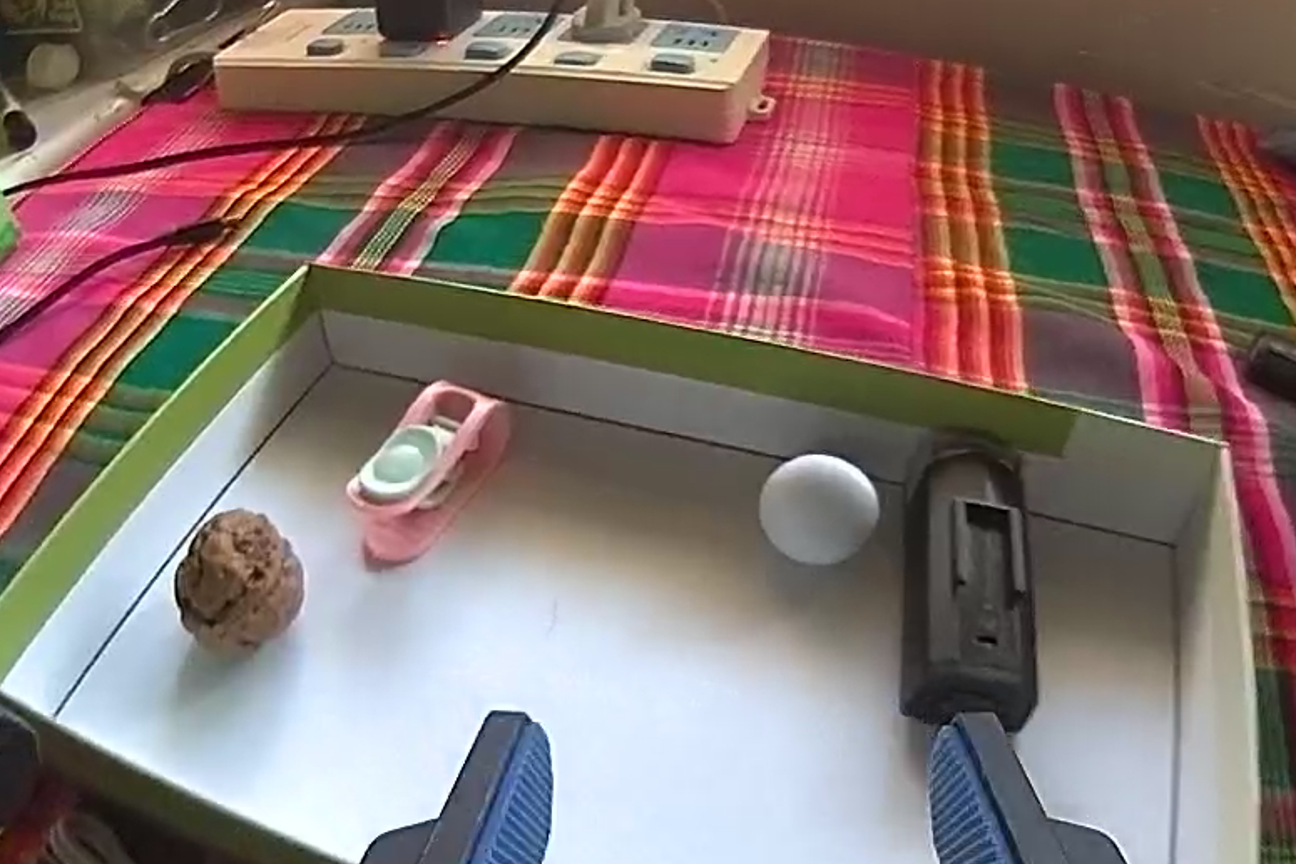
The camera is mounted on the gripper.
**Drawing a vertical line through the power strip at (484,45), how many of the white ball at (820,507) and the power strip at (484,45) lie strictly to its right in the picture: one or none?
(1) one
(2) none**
(1) one

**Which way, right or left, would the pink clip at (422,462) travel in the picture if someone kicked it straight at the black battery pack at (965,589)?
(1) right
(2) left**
(1) right

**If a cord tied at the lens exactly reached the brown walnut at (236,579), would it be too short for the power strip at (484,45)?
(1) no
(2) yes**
(2) yes

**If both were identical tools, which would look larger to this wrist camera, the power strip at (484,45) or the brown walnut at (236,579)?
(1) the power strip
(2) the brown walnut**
(2) the brown walnut

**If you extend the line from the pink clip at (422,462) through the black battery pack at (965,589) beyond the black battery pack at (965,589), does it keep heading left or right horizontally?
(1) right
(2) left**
(1) right

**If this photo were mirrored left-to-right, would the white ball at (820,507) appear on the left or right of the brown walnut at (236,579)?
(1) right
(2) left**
(2) left

